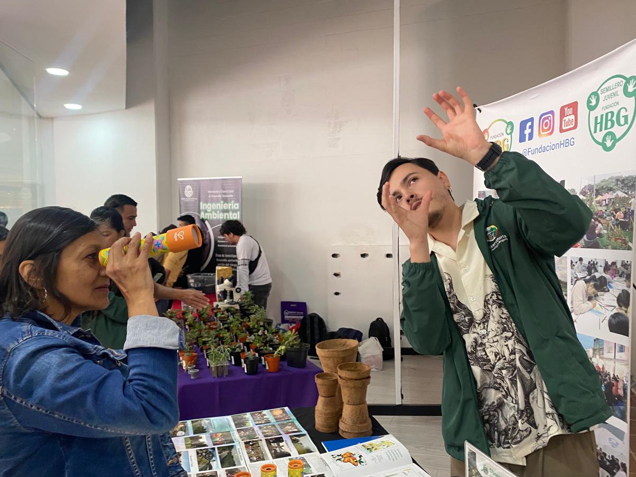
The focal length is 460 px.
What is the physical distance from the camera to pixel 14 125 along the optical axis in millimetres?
4102

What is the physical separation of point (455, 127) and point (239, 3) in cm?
574

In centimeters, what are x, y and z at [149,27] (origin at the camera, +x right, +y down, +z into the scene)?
(-229, -287, 631)

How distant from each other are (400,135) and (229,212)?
2.29 m

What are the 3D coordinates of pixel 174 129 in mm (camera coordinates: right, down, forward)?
(-2030, -1541, 6595)

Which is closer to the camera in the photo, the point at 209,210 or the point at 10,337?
the point at 10,337

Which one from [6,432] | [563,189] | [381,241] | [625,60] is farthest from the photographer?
[381,241]

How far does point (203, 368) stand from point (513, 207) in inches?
79.2

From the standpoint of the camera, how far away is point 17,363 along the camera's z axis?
30.7 inches

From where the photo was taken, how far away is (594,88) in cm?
231

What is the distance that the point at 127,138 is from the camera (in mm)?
6481

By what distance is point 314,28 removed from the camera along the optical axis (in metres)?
5.75

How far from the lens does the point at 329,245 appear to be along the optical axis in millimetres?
5785

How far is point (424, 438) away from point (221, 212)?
3716mm

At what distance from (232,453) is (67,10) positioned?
3.42m

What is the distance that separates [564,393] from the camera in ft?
3.86

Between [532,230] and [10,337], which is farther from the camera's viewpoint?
[532,230]

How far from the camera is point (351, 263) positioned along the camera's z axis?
5524 millimetres

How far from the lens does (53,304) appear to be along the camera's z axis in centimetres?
91

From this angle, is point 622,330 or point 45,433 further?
point 622,330

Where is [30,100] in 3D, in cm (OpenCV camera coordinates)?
(-278, -134, 453)

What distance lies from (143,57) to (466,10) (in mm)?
4201

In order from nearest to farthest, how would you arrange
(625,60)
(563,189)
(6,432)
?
(6,432) → (563,189) → (625,60)
